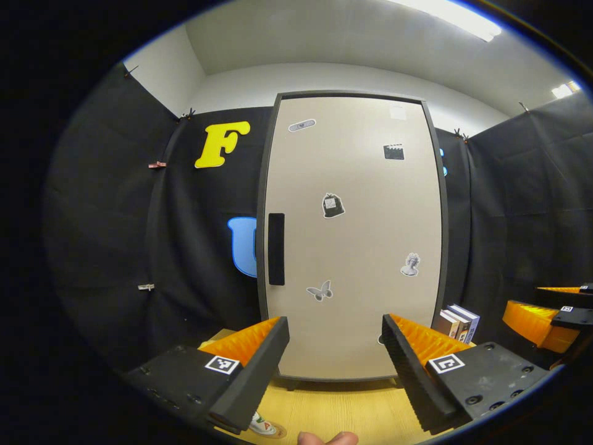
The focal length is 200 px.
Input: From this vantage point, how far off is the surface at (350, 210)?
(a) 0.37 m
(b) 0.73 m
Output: a
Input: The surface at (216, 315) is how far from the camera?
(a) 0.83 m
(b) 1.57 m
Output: a
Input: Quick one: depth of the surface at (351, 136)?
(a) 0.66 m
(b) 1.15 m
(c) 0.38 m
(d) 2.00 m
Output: c
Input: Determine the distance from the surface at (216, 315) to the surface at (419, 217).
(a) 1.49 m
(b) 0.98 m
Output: b
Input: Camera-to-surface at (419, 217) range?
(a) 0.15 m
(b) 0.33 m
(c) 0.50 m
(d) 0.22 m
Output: b
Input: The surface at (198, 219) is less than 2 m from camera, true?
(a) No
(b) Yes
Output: b
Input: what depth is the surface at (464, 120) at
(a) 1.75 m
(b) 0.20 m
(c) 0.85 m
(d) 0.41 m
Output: c
